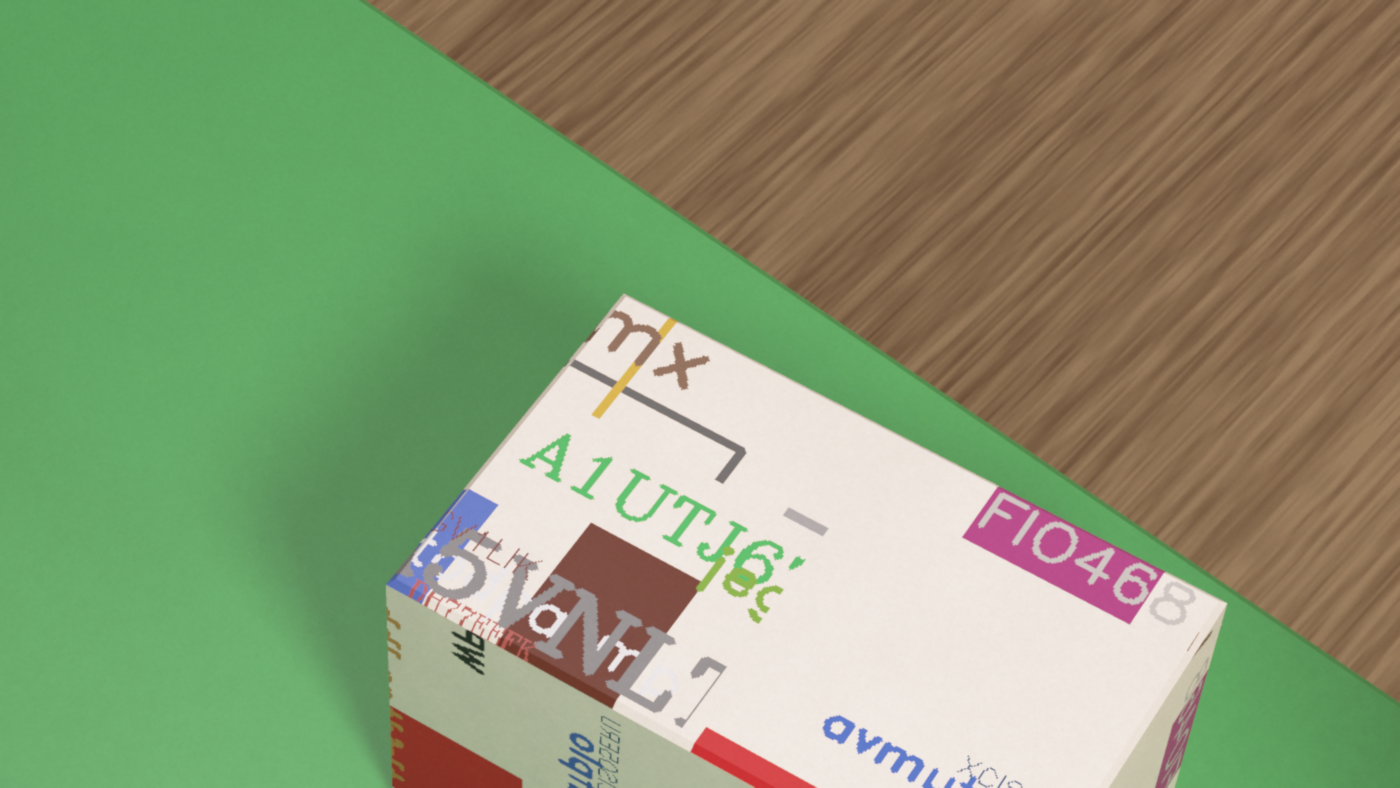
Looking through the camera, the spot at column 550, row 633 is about 417 mm away.
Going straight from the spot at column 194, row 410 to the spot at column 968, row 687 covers 125 mm.
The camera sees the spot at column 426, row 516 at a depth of 482 mm.
